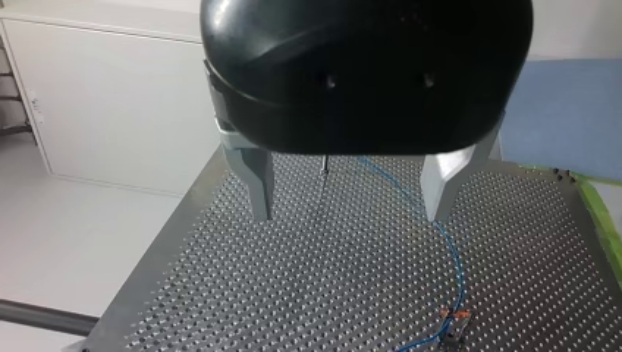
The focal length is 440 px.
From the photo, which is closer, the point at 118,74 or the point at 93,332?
the point at 93,332

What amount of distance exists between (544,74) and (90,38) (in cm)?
150.9

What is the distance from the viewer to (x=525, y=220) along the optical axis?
88.4 cm

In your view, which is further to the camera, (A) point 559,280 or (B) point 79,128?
(B) point 79,128

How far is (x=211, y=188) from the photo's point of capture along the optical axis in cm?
89.1

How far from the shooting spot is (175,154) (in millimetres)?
1809

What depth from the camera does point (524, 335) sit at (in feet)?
2.165

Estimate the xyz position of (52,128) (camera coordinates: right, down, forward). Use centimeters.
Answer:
(-108.1, -25.2, 183.3)

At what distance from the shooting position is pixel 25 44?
1.630 meters

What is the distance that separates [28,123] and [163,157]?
0.765 m

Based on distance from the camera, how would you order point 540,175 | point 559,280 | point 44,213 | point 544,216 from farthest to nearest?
point 44,213 → point 540,175 → point 544,216 → point 559,280

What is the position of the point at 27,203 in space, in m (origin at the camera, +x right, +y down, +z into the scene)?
(-1.178, 0.054, 1.823)

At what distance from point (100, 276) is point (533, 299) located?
1365 millimetres

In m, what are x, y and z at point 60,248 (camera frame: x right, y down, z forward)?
(-0.929, 0.214, 1.630)

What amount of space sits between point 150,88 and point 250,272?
117.7cm

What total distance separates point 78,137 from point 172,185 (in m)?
0.418

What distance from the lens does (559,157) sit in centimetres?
115.1

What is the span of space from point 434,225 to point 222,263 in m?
0.403

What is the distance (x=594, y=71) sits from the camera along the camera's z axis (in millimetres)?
1322

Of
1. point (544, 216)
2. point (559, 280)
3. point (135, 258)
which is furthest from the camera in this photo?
point (135, 258)

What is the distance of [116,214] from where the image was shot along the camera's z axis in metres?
1.799

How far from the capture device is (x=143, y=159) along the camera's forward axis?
185.0 cm

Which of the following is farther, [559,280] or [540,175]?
[540,175]
